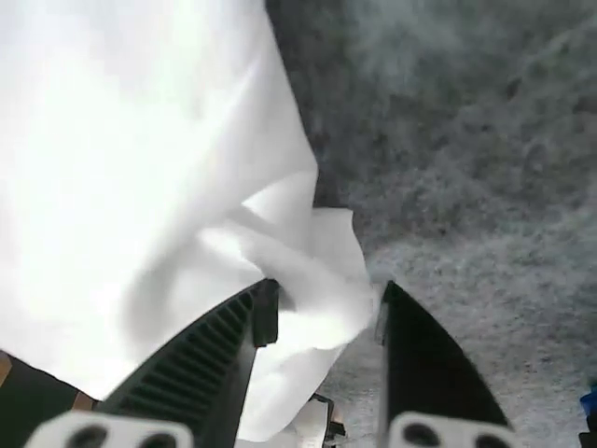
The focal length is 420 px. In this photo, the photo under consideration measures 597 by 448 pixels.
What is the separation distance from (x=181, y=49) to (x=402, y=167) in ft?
0.205

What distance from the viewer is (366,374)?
8.54 inches

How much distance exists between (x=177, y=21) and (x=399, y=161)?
63mm

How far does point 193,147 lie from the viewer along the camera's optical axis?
10.5 cm

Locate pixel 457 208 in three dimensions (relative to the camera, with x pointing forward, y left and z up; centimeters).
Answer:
(12.5, -4.4, 0.5)

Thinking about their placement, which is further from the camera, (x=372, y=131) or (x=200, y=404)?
(x=372, y=131)

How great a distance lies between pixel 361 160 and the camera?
11.5cm

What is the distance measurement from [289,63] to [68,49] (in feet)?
0.159

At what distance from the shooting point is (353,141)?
110mm

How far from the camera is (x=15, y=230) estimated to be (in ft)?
0.475

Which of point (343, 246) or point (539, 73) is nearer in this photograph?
point (539, 73)

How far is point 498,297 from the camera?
156 millimetres

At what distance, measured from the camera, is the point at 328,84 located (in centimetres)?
9.9

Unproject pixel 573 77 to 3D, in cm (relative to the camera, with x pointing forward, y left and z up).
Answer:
(9.3, -5.8, 3.2)

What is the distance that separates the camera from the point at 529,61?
0.091 m

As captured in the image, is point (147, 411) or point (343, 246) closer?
point (147, 411)

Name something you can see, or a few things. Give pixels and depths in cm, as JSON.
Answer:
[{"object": "bunched sleeve", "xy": [322, 272], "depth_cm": 13.0}]

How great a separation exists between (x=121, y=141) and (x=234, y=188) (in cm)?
3.0
